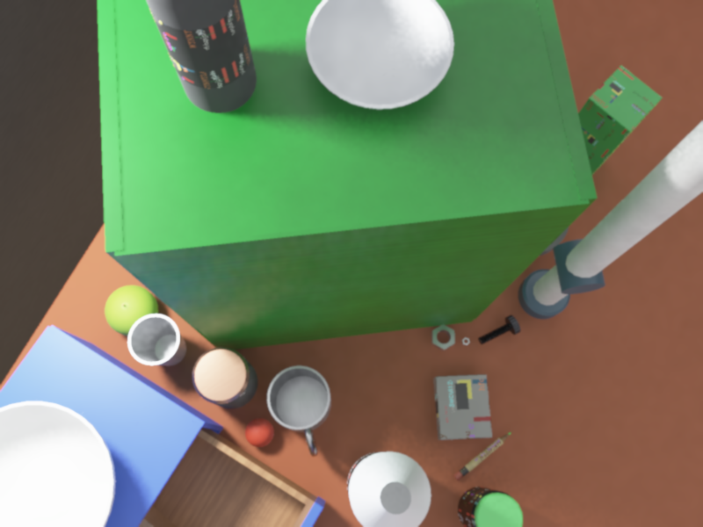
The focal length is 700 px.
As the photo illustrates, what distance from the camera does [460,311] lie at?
0.951 metres

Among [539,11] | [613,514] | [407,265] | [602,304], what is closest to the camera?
[539,11]

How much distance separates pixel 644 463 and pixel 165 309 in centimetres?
72.7

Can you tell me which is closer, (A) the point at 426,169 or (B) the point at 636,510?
(A) the point at 426,169

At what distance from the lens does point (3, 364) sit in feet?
5.360

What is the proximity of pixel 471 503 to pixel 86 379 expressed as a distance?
0.507 meters

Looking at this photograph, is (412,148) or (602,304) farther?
(602,304)

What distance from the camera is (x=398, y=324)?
3.257ft

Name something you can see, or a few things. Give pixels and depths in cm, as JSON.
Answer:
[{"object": "bolt", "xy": [501, 330], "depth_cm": 102.8}, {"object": "ball", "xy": [259, 432], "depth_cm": 96.4}, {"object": "box", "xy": [614, 114], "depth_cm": 91.7}, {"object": "mug", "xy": [300, 401], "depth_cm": 101.0}]

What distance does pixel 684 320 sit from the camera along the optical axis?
3.462 feet

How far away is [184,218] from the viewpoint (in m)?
0.546

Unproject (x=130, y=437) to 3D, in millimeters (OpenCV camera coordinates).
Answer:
(-269, 212, 855)

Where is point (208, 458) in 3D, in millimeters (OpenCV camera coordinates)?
(-199, 272, 983)

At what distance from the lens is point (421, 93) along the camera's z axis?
21.44 inches

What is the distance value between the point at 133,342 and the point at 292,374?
0.219 meters

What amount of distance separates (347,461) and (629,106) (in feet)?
2.015

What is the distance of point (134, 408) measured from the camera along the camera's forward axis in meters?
0.864

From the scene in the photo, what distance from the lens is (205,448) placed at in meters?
0.986
